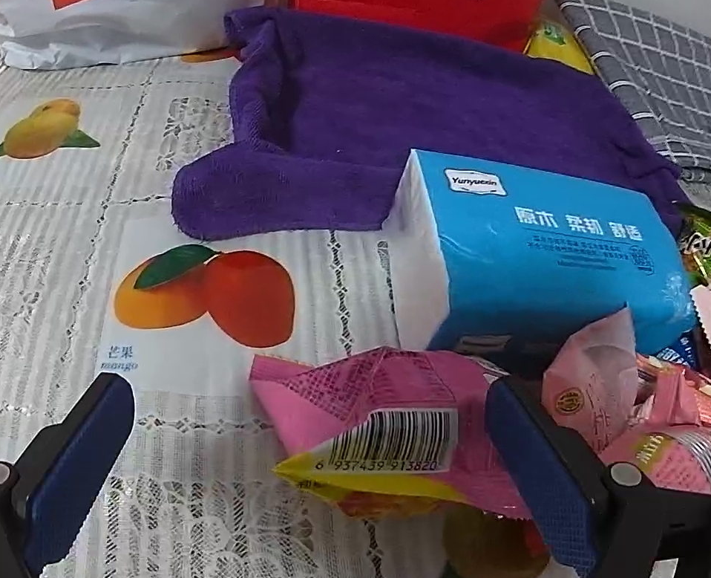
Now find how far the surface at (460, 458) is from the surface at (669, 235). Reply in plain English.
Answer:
The vector from the surface at (669, 235) to the surface at (460, 458) has a length of 18.8 centimetres.
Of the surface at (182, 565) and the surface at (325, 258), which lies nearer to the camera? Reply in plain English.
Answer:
Of the surface at (182, 565) and the surface at (325, 258), nearest the camera position is the surface at (182, 565).
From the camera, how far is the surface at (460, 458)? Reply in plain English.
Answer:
The distance from the camera to the surface at (460, 458) comes out to 11.2 centimetres.
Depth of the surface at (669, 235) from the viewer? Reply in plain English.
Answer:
From the lens, the surface at (669, 235) is about 20.7 centimetres away.
